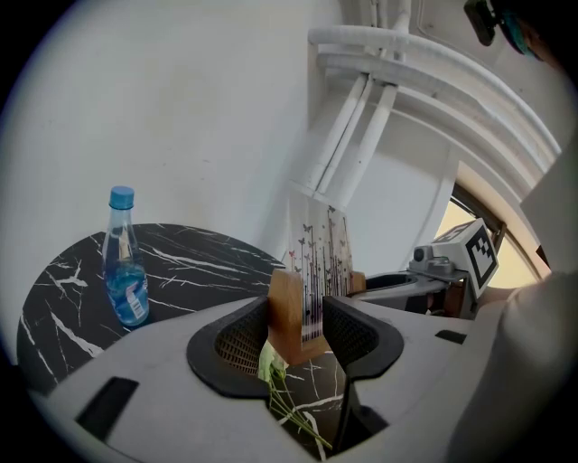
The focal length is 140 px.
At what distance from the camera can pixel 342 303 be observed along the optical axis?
3.75 inches

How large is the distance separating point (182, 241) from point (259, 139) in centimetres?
59.0

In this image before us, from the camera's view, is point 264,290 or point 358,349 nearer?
point 358,349

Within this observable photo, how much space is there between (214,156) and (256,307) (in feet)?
1.992

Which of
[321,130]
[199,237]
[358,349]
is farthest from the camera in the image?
[321,130]

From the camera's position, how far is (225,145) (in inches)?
19.30

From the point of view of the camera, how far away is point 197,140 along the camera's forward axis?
0.389m

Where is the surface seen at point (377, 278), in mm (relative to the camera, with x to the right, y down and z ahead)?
(114, 64, 158)

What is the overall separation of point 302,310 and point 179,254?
16.71 inches

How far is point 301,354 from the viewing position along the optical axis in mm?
94

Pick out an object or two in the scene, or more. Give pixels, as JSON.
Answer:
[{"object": "clear blue-capped water bottle", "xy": [124, 261]}]

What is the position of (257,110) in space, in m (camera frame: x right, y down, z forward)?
(-0.156, -0.563, 0.509)

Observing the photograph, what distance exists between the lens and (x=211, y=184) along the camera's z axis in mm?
538

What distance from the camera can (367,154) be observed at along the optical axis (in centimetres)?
59.1

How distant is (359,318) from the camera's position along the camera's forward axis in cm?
6.8

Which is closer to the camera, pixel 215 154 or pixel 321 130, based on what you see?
pixel 215 154

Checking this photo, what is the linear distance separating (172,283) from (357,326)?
375 millimetres

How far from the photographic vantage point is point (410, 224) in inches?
27.36
